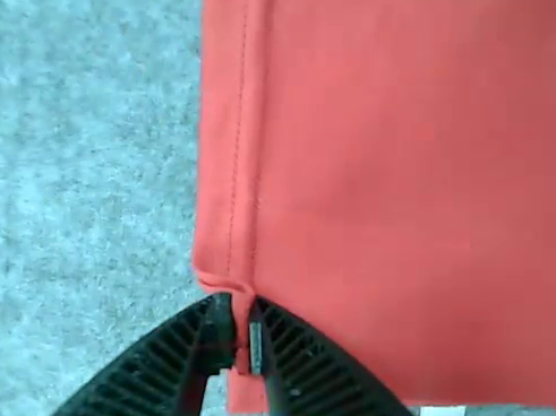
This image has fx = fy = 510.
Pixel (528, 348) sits 15 centimetres from the camera.
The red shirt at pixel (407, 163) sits 15 centimetres from the camera.
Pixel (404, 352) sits 15 centimetres from the camera.
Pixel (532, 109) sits 15 centimetres from the camera.
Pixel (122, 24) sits 15 centimetres from the camera.
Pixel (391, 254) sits 15 centimetres from the camera.
